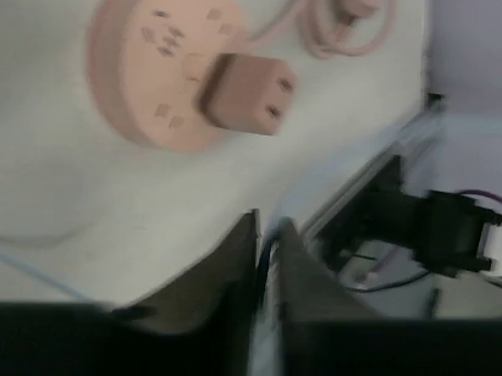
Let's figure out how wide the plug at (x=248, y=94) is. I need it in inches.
Approximately 2.0 in.
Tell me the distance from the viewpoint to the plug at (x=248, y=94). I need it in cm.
Approximately 26.2 cm.
